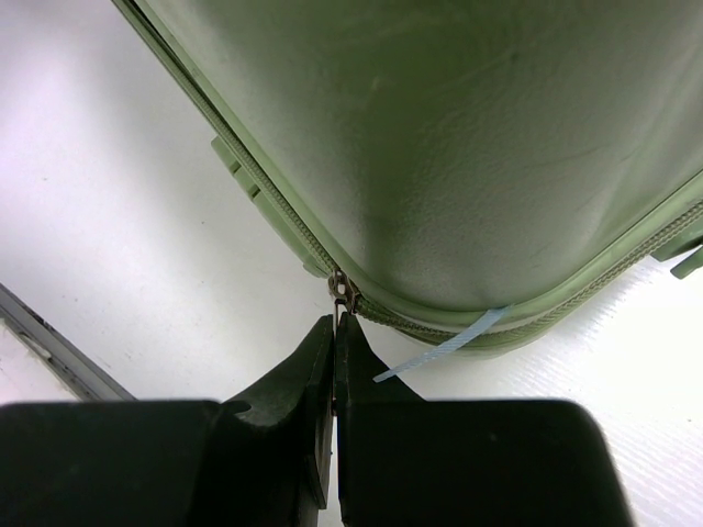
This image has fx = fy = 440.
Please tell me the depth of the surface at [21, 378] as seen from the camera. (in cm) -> roughly 31.0 centimeters
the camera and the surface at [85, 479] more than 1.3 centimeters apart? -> yes
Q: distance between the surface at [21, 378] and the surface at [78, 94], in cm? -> roughly 24.9 centimeters
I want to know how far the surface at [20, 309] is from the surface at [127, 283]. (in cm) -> roughly 10.3 centimeters
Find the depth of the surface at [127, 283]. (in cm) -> roughly 31.5 centimeters
